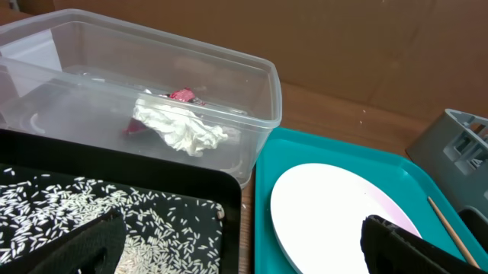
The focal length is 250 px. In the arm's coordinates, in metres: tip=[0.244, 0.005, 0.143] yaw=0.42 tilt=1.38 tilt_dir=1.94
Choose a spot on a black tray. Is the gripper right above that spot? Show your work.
Black tray: pixel (31, 151)
Spot straight below the gripper: below the image
Gap right in the image ≈ -0.187 m
Gap up in the image ≈ 0.131 m
Image right, in the arm's axes = (cos(yaw), sin(yaw)) = (cos(0.42), sin(0.42)) = (0.913, 0.408)
Image up, in the arm's axes = (-sin(yaw), cos(yaw)) = (-0.408, 0.913)
Move = gap right · image right + gap up · image up = -0.187 · (0.913, 0.408) + 0.131 · (-0.408, 0.913) = (-0.224, 0.043) m
New position = tip + move = (0.244, 0.005) + (-0.224, 0.043) = (0.020, 0.048) m
Length of the move = √((-0.224)² + 0.043²) = 0.228 m
Lined up (within 0.02 m)? 0.228 ≥ 0.02, so no
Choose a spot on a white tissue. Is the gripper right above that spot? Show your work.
White tissue: pixel (191, 136)
Spot straight below the gripper: below the image
Gap right in the image ≈ -0.036 m
Gap up in the image ≈ 0.162 m
Image right, in the arm's axes = (cos(yaw), sin(yaw)) = (cos(0.42), sin(0.42)) = (0.913, 0.408)
Image up, in the arm's axes = (-sin(yaw), cos(yaw)) = (-0.408, 0.913)
Move = gap right · image right + gap up · image up = -0.036 · (0.913, 0.408) + 0.162 · (-0.408, 0.913) = (-0.099, 0.133) m
New position = tip + move = (0.244, 0.005) + (-0.099, 0.133) = (0.145, 0.138) m
Length of the move = √((-0.099)² + 0.133²) = 0.166 m
Lined up (within 0.02 m)? 0.166 ≥ 0.02, so no
